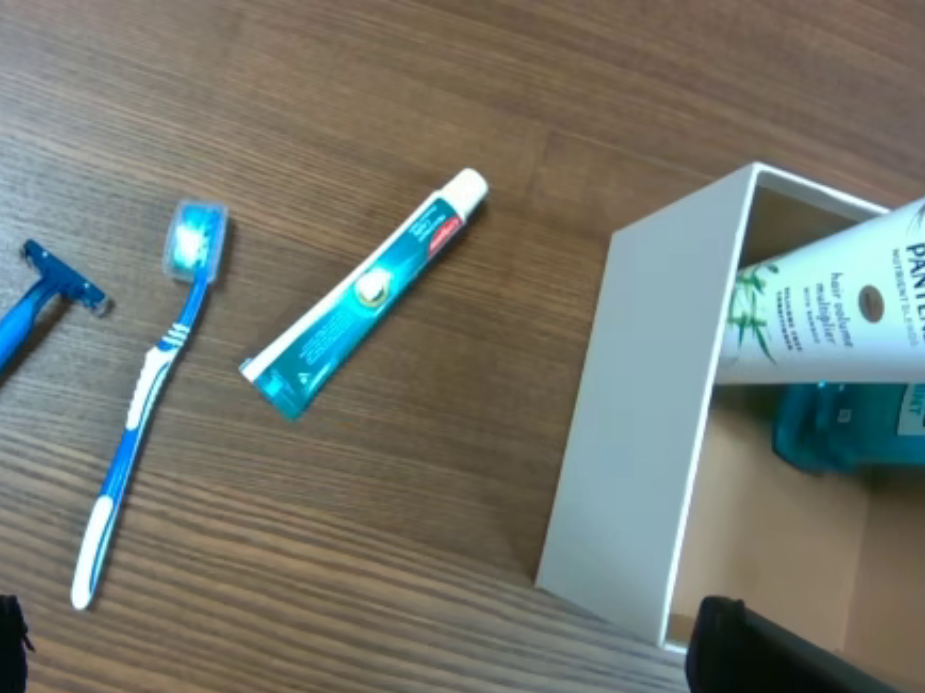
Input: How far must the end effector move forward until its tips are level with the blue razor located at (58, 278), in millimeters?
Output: 214 millimeters
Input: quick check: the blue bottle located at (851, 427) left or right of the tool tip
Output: right
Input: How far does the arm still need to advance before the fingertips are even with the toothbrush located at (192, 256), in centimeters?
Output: 22.8 centimeters
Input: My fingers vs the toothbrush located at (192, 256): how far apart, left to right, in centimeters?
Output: left by 7.4 centimeters
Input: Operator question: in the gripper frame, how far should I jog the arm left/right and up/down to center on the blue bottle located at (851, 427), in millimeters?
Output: right by 227 millimeters / down by 85 millimeters
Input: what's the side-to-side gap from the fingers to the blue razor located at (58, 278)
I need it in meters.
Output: left by 0.129 meters
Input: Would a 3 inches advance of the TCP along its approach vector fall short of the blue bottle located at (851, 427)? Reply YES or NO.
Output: YES
